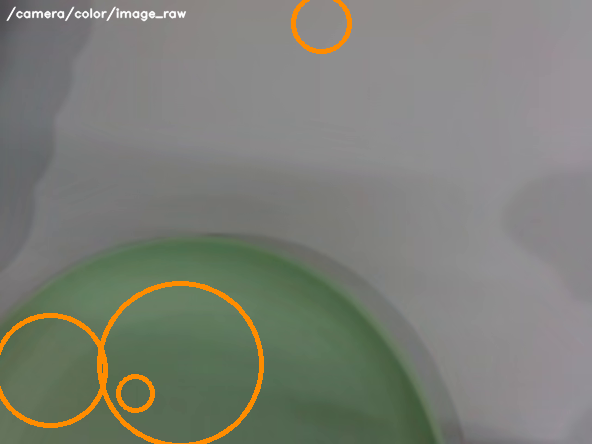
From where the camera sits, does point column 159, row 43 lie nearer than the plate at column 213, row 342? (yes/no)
no
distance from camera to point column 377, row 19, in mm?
272
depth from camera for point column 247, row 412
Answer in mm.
214
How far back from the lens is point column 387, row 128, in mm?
249
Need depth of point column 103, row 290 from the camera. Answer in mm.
238
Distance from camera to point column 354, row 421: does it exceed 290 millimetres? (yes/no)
no
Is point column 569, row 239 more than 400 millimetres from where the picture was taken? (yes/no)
no
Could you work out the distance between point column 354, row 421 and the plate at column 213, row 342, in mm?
63
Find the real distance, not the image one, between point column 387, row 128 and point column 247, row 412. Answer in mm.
133
